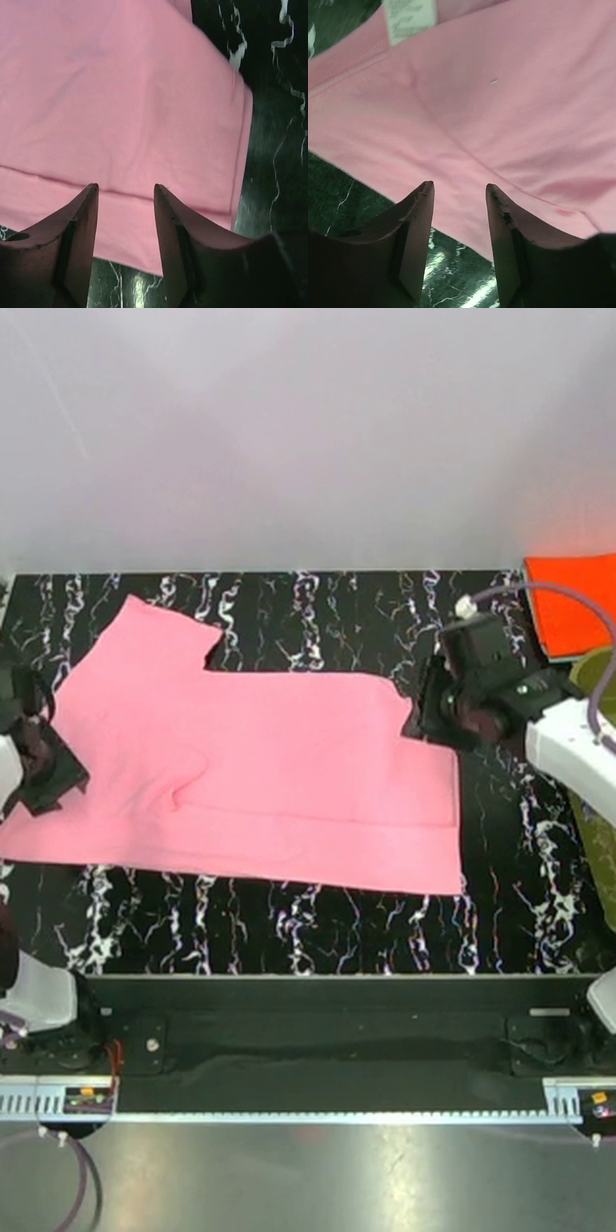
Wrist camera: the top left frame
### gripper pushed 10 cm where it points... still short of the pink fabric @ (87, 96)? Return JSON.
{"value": true}

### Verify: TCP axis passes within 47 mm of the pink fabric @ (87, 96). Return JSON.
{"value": false}

